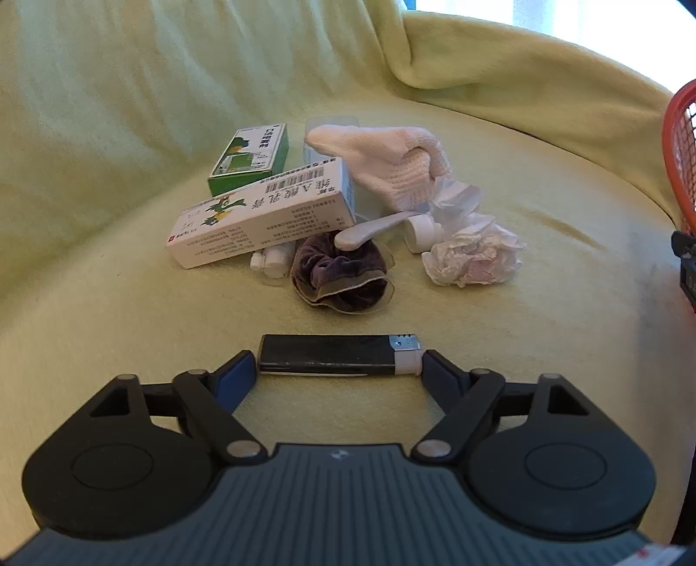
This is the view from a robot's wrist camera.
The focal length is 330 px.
> please estimate depth for the crumpled tissue located at <472, 258>
Round it.
about 7in
> Next, the distance between the crumpled tissue located at <472, 258> and the green box located at <250, 158>. Round it.
about 8in
> Say the depth of the yellow blanket located at <131, 327>. Round it.
about 7in
> What's the distance from my viewpoint to the long white box located at <261, 221>? Round it.
about 7in
> I'm trying to tell which is farther from the camera, the pink sock located at <392, 160> or the black lighter located at <339, 355>.
the pink sock
> The green box located at <250, 158> closer than the dark scrunchie located at <343, 274>?
no
